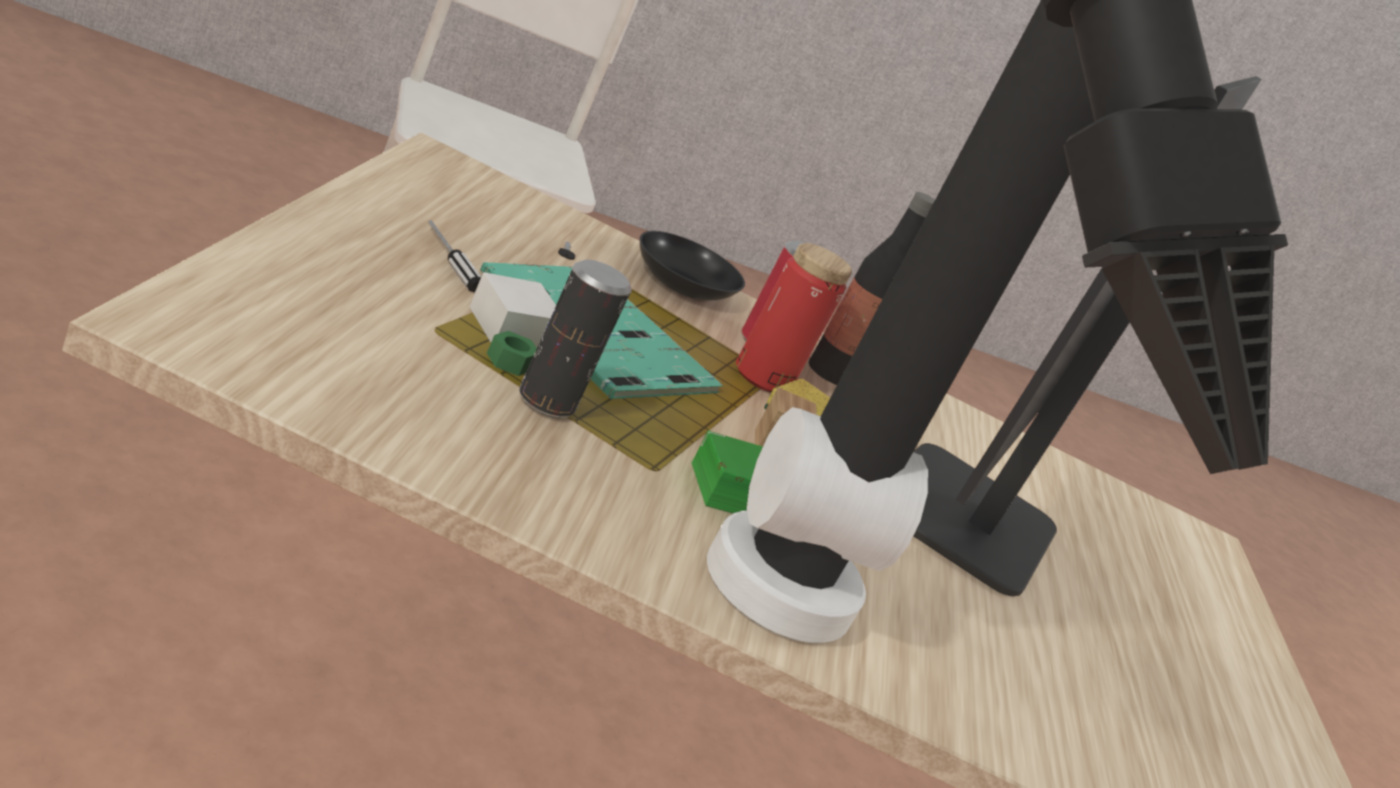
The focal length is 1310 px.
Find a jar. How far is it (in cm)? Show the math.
Location: (793, 317)
Opposite edges: (757, 387), (829, 251)
Size in pixels = √((829 − 757)² + (387 − 251)²) = 154 px
Real size ≈ 16.0 cm
Distance from the camera = focal length × real size ÷ size in pixels = 1310 × 16.0 ÷ 154 = 136.1 cm
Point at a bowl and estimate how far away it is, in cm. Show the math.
Location: (689, 266)
Opposite edges: (639, 243), (737, 292)
Size in pixels = √((737 − 639)² + (292 − 243)²) = 110 px
Real size ≈ 12.9 cm
Distance from the camera = focal length × real size ÷ size in pixels = 1310 × 12.9 ÷ 110 = 153.6 cm
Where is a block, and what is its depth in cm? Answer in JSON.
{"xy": [512, 306], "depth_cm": 119.9}
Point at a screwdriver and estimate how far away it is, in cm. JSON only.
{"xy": [459, 263], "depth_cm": 129.4}
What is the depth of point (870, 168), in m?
4.256
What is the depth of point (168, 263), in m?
2.752
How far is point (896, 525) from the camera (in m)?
0.977
